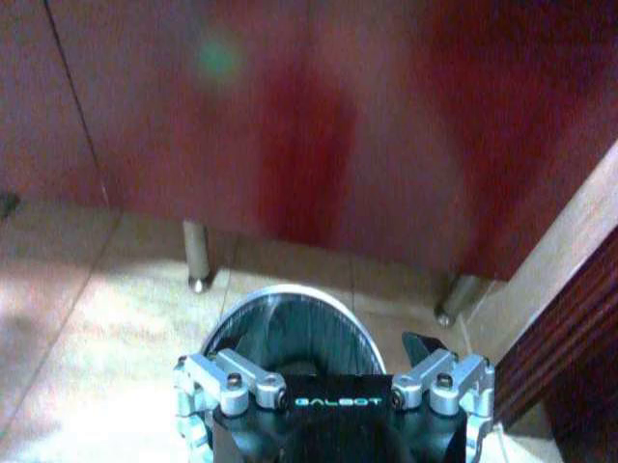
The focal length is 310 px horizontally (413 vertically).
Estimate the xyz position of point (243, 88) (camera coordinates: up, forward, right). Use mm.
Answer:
(150, 418, -91)

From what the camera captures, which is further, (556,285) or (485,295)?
(485,295)

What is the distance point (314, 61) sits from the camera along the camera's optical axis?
395mm

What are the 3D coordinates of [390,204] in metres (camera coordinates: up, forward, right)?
(0.040, 0.518, 0.130)

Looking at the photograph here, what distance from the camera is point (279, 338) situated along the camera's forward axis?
468 millimetres

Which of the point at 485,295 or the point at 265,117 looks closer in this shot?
the point at 265,117

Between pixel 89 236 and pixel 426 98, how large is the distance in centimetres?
77.1

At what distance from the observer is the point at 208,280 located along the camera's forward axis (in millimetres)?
732

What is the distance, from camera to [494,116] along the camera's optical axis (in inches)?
16.82

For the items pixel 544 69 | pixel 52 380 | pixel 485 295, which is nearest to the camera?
pixel 544 69

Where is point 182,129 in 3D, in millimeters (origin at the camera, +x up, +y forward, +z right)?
(118, 455, -189)

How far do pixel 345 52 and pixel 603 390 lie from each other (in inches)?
21.79

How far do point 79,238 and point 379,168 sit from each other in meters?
0.708

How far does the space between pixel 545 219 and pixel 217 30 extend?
0.553 m

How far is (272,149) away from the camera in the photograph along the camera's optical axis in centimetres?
46.9

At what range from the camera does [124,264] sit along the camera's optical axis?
720mm

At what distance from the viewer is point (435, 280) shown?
834 mm

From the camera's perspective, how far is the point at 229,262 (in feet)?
2.504

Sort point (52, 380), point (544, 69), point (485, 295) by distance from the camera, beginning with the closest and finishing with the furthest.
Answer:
1. point (544, 69)
2. point (52, 380)
3. point (485, 295)

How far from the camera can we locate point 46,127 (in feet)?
1.494

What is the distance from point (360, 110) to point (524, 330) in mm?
437

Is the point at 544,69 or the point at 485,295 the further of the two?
the point at 485,295

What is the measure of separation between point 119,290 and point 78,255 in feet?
0.420
